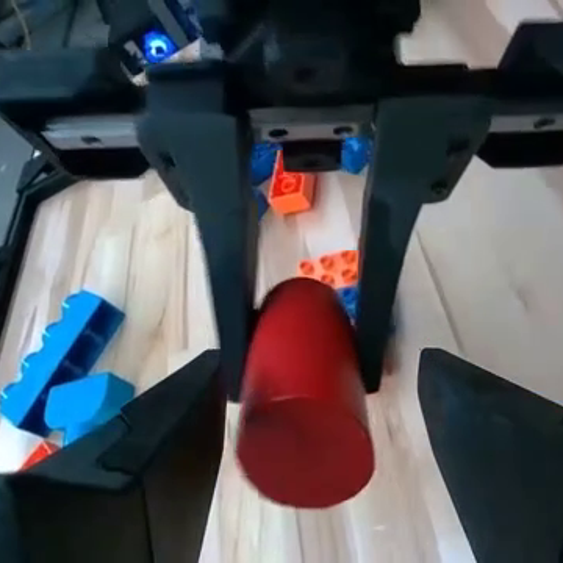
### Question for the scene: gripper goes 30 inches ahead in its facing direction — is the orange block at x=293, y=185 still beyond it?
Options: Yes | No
No

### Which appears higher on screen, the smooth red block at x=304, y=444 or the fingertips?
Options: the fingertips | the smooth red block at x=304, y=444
the fingertips

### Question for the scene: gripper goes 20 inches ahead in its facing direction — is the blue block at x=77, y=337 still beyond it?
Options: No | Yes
No

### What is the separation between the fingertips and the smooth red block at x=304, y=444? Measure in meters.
0.015 meters

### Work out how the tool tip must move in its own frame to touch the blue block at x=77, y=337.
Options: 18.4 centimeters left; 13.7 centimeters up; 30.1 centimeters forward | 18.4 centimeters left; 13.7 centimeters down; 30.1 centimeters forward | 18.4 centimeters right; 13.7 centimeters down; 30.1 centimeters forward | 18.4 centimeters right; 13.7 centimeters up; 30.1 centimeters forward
18.4 centimeters left; 13.7 centimeters down; 30.1 centimeters forward

